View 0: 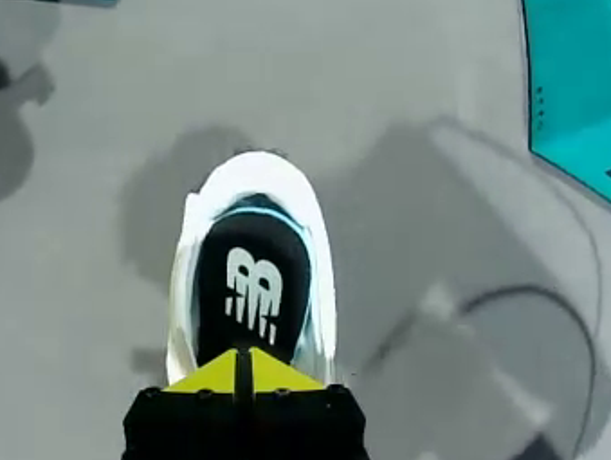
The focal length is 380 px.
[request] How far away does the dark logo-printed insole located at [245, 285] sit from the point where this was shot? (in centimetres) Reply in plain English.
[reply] Seen from the camera, the dark logo-printed insole located at [245, 285] lies at a depth of 18.9 cm.
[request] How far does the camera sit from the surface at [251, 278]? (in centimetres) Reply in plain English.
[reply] In this image, the depth of the surface at [251, 278] is roughly 18.8 cm.
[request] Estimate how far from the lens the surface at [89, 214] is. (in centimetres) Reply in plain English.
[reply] The depth of the surface at [89, 214] is 24.7 cm.
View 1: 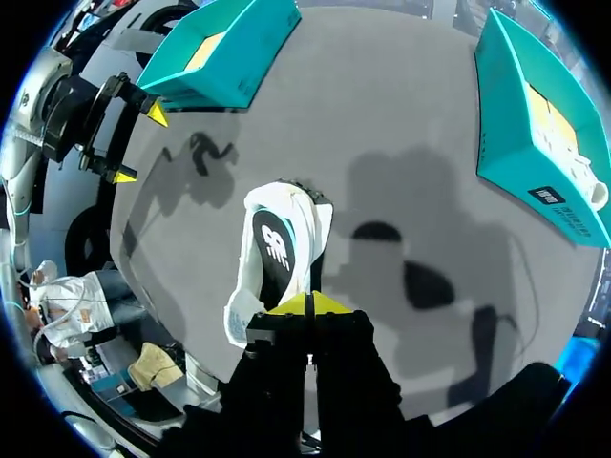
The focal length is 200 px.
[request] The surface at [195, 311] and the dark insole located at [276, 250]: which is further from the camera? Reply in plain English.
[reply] Of the surface at [195, 311] and the dark insole located at [276, 250], the more remote from the camera is the surface at [195, 311].
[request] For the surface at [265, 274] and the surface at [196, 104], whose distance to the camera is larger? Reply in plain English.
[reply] Seen from the camera, of the surface at [265, 274] and the surface at [196, 104] the further one is the surface at [196, 104].
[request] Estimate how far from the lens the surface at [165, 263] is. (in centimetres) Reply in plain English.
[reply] From where the picture was taken, the surface at [165, 263] is about 40.1 cm away.
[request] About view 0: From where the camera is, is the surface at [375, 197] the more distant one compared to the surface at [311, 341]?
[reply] yes
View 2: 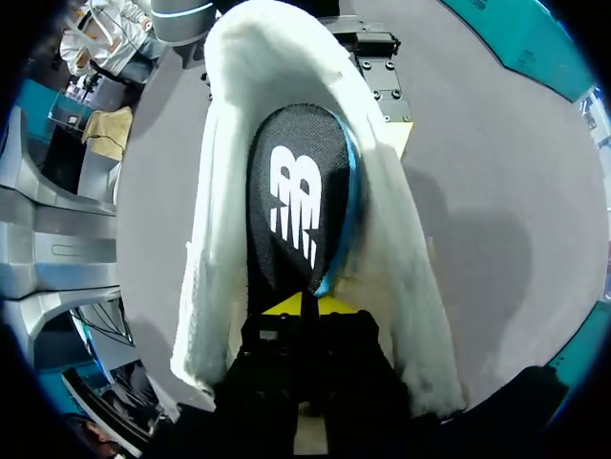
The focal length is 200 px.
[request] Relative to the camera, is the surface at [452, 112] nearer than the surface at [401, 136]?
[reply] no
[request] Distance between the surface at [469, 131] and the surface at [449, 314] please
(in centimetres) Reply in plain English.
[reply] The surface at [449, 314] lies at a distance from the surface at [469, 131] of about 15.3 cm.
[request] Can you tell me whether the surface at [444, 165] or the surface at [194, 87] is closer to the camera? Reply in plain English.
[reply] Of the surface at [444, 165] and the surface at [194, 87], nearest the camera position is the surface at [444, 165].
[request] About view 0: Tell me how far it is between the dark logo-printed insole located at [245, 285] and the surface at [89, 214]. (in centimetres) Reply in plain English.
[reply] The direct distance between the dark logo-printed insole located at [245, 285] and the surface at [89, 214] works out to 14.6 cm.
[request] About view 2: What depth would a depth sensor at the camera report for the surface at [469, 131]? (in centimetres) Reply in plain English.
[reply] The camera sees the surface at [469, 131] at a depth of 12.2 cm.
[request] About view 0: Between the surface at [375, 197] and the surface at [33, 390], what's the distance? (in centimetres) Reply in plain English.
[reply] The straight-line distance between the surface at [375, 197] and the surface at [33, 390] is 31.2 cm.
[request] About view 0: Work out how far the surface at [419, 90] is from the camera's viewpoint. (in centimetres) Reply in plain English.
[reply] The surface at [419, 90] appears at a camera distance of 30.6 cm.
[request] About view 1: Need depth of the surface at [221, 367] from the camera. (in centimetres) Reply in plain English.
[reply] The distance between the lens and the surface at [221, 367] is 34.9 cm.
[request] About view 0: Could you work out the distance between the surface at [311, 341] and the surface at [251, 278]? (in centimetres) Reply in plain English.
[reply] The vector from the surface at [311, 341] to the surface at [251, 278] has a length of 4.4 cm.
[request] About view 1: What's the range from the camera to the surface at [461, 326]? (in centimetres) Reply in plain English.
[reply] The distance from the camera to the surface at [461, 326] is 21.9 cm.
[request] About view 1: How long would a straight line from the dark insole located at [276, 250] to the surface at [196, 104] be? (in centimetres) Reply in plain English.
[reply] Measured point to point, the dark insole located at [276, 250] and the surface at [196, 104] are 39.1 cm apart.
